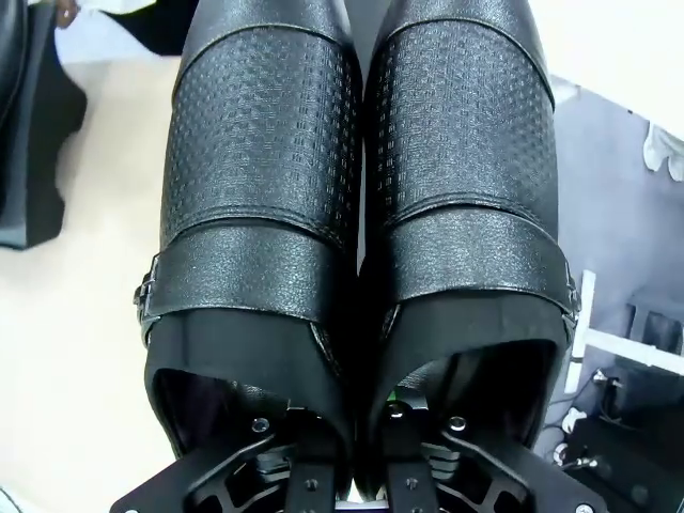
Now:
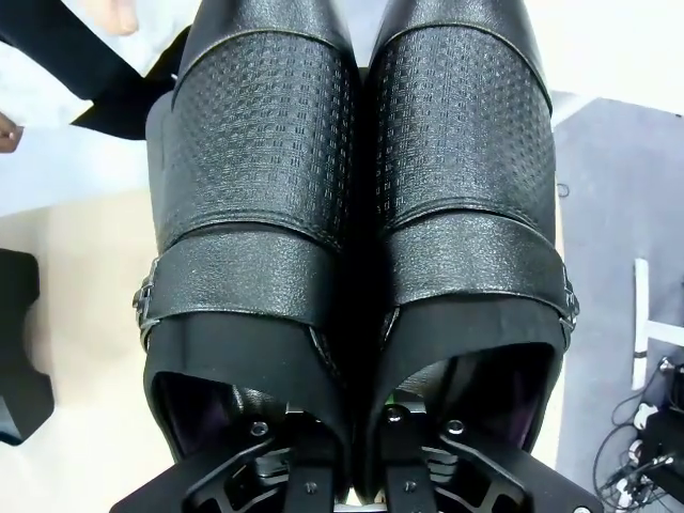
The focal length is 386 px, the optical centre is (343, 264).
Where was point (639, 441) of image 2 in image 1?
[565, 445]
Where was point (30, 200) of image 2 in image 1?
[93, 54]
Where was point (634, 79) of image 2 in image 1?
[594, 75]
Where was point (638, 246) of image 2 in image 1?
[588, 257]
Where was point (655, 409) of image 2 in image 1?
[584, 415]
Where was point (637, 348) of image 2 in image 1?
[574, 354]
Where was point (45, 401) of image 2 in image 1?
[53, 221]
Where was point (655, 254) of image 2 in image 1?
[603, 267]
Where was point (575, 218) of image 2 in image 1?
hidden
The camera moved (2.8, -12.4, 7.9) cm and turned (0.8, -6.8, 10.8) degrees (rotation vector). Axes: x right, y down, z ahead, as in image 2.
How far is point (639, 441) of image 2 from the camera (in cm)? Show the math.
In image 1: (565, 445)
Lens distortion: too large to triangulate
Depth ≈ 99.1 cm
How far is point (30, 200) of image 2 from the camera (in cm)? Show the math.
In image 1: (93, 54)
Lens distortion: too large to triangulate
Depth ≈ 30.7 cm
